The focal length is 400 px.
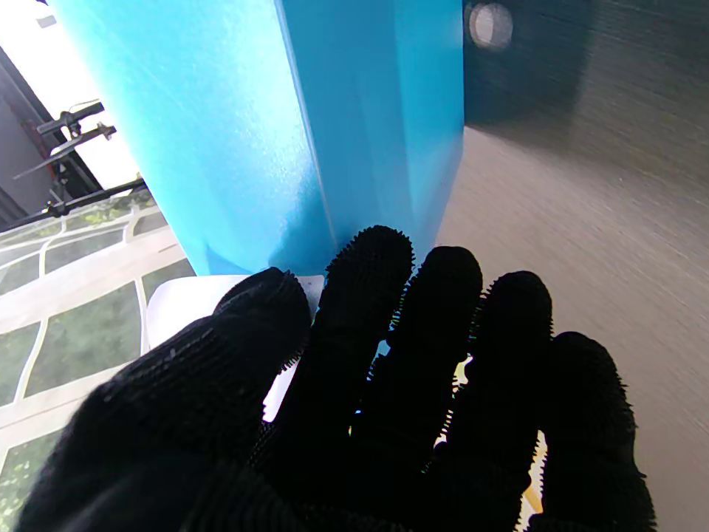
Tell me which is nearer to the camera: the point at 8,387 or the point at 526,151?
the point at 526,151

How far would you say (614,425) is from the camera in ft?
0.31

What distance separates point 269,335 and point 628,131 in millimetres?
235

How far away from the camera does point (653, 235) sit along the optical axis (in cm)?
23.6

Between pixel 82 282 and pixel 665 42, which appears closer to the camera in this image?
pixel 665 42

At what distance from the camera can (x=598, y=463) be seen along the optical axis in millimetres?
92

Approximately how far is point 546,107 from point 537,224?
91 mm

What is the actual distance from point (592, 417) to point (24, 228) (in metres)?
1.05

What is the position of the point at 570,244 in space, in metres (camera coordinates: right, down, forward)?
(0.155, -0.015, 0.300)

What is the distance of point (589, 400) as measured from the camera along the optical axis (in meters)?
0.10

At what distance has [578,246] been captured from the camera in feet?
0.96

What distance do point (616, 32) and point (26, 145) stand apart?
410.7 cm

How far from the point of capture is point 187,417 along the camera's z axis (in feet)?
0.20

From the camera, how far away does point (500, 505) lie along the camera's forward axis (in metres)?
0.09

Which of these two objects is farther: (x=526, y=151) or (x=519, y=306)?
(x=526, y=151)

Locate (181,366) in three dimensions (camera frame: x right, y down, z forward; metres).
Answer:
(-0.029, 0.017, 0.066)

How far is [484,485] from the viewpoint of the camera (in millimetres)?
93
